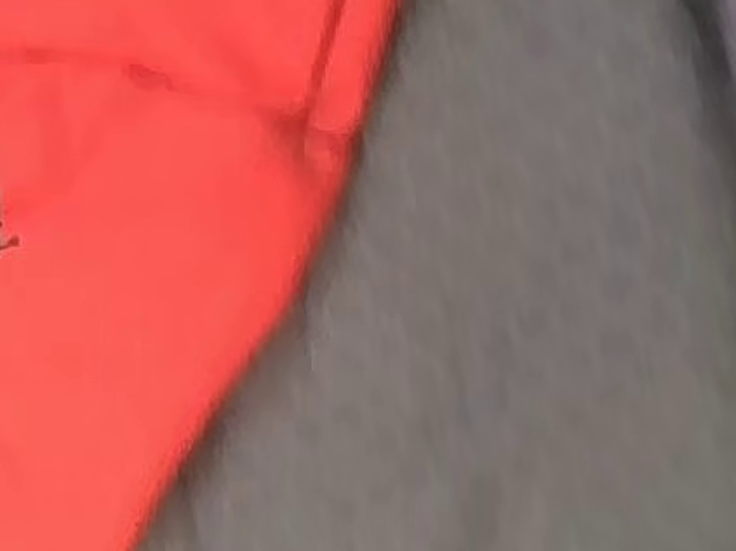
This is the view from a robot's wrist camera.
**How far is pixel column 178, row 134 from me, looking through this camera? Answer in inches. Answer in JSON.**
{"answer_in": 7.1}

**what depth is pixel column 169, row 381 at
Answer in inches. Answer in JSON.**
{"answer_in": 7.7}

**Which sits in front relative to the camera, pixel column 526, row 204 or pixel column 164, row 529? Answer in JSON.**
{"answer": "pixel column 526, row 204"}

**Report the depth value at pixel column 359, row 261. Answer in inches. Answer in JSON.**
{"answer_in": 7.4}

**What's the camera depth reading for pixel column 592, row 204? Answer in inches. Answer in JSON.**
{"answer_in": 7.0}

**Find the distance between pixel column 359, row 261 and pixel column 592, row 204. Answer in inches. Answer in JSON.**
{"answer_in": 1.5}

